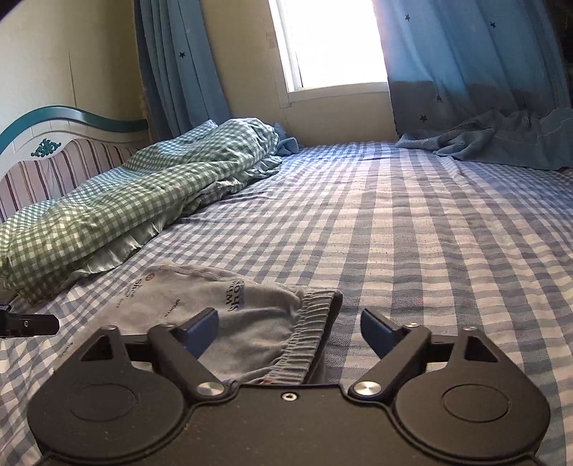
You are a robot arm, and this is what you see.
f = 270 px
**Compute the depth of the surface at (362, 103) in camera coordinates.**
It's about 106.7cm away.

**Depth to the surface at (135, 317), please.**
25.9cm.

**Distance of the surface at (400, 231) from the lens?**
About 37.1cm from the camera.

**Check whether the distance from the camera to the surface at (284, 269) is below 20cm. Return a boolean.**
false

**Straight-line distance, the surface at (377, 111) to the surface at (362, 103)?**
It comes to 7.9cm.

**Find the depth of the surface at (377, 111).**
105.8cm or so.

